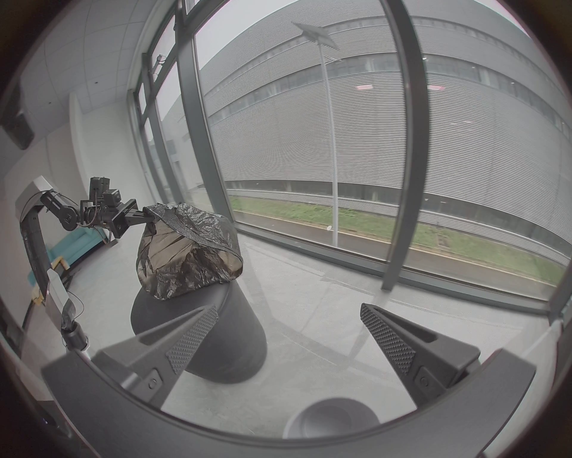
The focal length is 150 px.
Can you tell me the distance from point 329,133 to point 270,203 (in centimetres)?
66.8

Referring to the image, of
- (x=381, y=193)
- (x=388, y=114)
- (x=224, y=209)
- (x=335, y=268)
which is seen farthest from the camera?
(x=224, y=209)

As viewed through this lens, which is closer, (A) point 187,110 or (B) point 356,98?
(B) point 356,98

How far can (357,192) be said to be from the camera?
774mm

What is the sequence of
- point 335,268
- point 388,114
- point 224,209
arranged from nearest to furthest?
point 388,114
point 335,268
point 224,209

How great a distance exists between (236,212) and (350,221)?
1091 mm

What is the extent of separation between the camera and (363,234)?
2.865ft

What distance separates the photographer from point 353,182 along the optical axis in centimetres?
76.1

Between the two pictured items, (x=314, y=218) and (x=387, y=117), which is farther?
(x=314, y=218)

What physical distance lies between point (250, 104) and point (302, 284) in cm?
116.7

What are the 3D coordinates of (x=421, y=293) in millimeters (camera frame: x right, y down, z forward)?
(730, 343, 613)

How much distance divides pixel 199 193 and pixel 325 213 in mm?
1635

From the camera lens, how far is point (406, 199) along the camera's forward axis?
48.1cm

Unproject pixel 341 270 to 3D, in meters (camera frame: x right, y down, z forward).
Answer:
(0.338, 0.251, 0.872)

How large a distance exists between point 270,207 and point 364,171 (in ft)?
2.442

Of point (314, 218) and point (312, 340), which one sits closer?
point (312, 340)

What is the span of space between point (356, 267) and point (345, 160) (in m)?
0.607

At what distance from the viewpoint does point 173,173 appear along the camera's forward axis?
201.6cm

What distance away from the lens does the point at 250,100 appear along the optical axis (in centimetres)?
79.6

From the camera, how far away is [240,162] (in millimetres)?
1136

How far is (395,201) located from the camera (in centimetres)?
67.2

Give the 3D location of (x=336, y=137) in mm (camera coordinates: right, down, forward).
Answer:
(259, -459, 679)

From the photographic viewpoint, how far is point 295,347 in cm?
55.0
